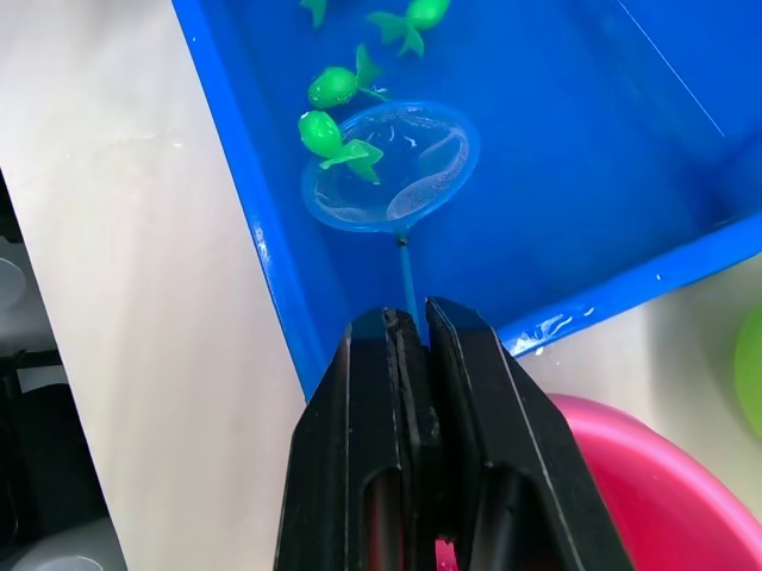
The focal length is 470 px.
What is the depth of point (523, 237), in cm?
19.6
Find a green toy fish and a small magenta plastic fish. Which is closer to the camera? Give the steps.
Green toy fish: pixel (318, 130), depth ≈ 18.6 cm
Small magenta plastic fish: pixel (337, 83), depth ≈ 21.0 cm
Depths: 18.6 < 21.0
Closer to the camera: green toy fish
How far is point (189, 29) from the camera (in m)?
0.165
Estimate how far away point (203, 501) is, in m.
0.204
